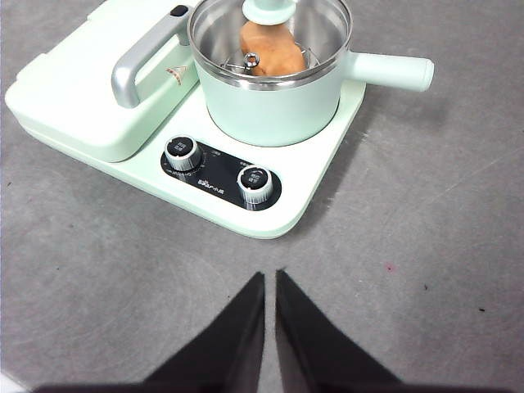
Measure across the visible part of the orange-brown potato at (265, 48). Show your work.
Physical span ~ 5.9 cm
Opposite edges: (241, 48), (299, 48)
Apparent span = 299 - 241 = 58 px
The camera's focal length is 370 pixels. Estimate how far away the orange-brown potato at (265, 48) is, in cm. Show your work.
Depth = focal length * physical span / apparent span = 370 * 5.9 / 58 = 37.6 cm
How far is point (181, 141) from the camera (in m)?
0.374
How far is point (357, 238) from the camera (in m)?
0.394
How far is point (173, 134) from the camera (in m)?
0.406
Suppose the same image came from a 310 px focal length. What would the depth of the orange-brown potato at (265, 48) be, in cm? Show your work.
Depth = focal length * physical span / apparent span = 310 * 5.9 / 58 = 31.5 cm
